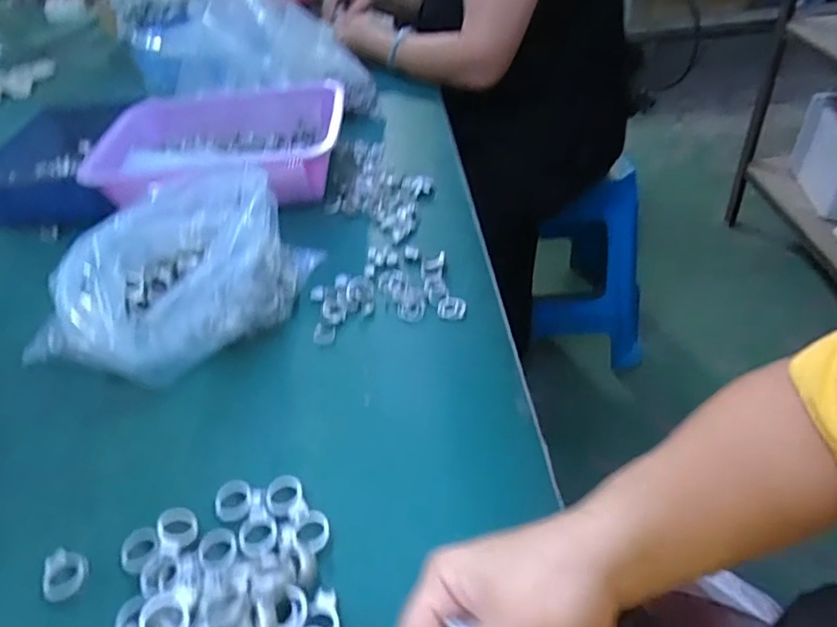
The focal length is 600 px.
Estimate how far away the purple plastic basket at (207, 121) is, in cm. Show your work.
Opposite edges: (79, 166), (337, 140)
Actual span ≈ 33.3 cm
Span in the image = √((337 - 79)² + (166 - 140)²) = 259 px
Depth = focal length × actual span / span in the image = 600 × 33.3 / 259 = 77.1 cm
